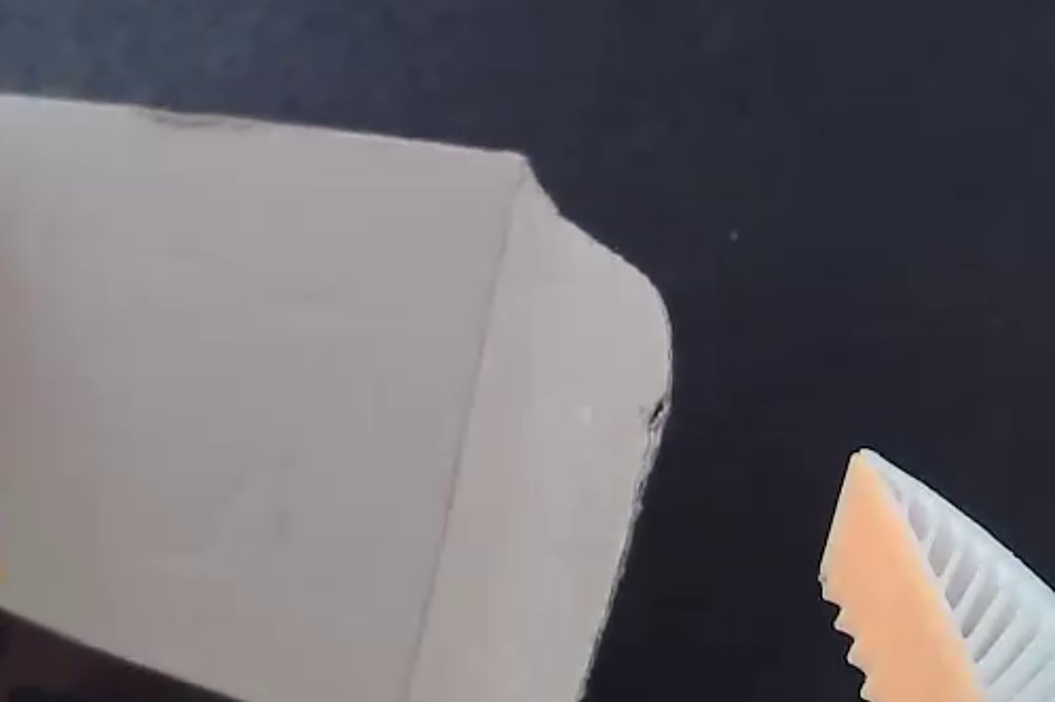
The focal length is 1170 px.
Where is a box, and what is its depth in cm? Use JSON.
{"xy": [301, 398], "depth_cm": 24.7}
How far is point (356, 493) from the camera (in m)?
0.240
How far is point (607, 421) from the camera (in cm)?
16.4
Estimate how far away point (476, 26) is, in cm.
39.6
